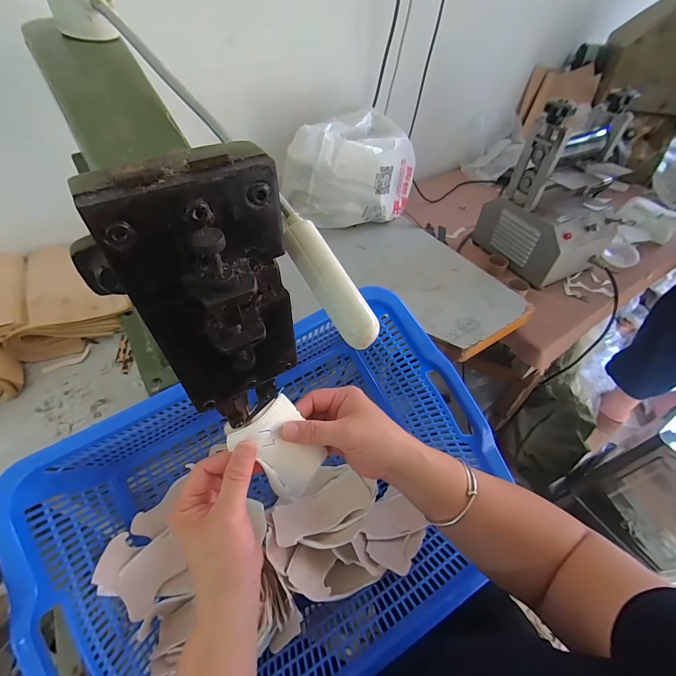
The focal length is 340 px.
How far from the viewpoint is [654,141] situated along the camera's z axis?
0.954 m

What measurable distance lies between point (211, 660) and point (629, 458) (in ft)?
3.137

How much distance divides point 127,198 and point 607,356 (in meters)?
1.517

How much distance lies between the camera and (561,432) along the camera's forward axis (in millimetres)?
854

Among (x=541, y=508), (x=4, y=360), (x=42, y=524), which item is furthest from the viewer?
(x=4, y=360)

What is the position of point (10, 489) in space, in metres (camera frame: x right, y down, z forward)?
(-0.341, 0.158, 0.352)

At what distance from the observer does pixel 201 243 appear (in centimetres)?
13.3

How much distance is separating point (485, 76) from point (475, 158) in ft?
0.693

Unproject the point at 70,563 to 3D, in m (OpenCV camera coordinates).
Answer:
(-0.311, 0.262, 0.393)

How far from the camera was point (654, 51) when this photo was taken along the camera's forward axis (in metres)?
0.869

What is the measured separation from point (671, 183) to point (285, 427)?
4.226ft

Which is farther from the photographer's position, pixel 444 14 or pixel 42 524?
pixel 444 14

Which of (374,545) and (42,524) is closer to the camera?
(42,524)

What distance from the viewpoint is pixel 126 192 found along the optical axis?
121mm

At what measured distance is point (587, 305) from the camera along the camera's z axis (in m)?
0.684

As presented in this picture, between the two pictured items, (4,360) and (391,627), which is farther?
(4,360)

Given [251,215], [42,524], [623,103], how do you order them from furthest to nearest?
[623,103], [42,524], [251,215]

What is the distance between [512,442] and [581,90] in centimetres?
104.8

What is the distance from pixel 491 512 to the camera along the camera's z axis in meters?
0.317

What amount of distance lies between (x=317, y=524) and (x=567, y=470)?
0.790 metres

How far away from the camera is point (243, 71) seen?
1.987 feet

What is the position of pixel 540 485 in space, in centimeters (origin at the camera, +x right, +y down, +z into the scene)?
(60.0, 43.8, 100.0)

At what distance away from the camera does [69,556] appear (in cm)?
39.6
